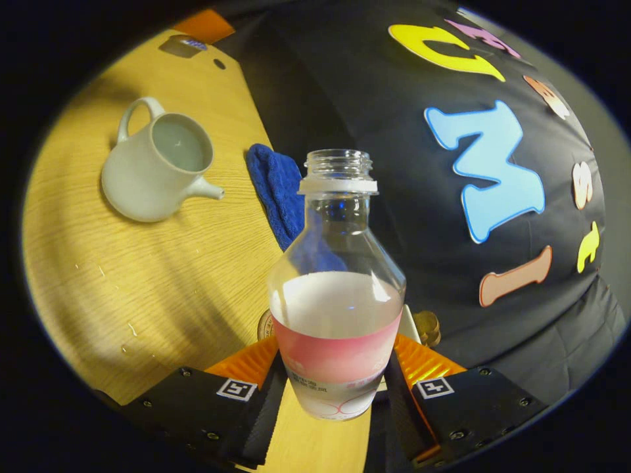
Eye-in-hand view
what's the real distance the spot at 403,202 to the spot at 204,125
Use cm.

40.0

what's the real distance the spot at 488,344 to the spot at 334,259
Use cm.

80.4

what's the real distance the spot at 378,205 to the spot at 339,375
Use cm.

39.0

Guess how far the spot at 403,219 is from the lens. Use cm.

41.1

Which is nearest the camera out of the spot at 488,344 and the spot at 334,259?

spot at 334,259

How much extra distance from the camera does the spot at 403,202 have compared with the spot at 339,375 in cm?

32.8

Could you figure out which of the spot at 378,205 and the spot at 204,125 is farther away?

spot at 378,205

